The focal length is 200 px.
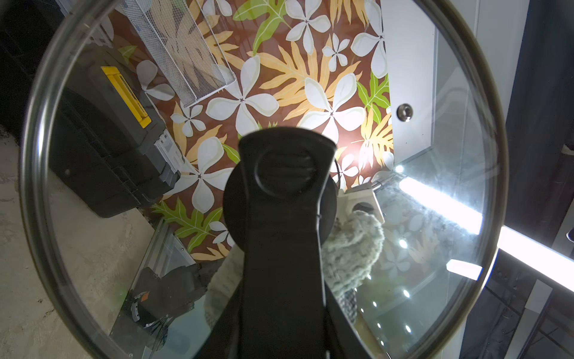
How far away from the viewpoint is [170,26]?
527 millimetres

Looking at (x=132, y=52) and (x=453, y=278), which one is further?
(x=132, y=52)

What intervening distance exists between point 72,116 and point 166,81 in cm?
25.7

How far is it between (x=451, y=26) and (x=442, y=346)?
0.624 ft

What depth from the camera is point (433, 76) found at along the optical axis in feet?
2.720

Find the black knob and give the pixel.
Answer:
(288, 174)

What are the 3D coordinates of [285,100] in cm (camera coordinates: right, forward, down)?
(0.1, 66.4, -23.3)

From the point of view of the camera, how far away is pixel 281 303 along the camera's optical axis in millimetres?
70

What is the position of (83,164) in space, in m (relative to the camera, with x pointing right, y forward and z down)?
(-0.403, 0.400, -0.023)

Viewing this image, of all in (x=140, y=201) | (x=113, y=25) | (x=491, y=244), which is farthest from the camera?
(x=113, y=25)

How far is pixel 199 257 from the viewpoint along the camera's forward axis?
792 millimetres

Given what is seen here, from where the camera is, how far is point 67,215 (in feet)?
1.287

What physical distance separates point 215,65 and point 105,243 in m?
0.502

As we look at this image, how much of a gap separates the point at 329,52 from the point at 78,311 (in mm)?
746

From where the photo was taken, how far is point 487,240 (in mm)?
138

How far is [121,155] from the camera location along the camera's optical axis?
1.346 ft

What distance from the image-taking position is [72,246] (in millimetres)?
377

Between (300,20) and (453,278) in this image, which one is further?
(300,20)
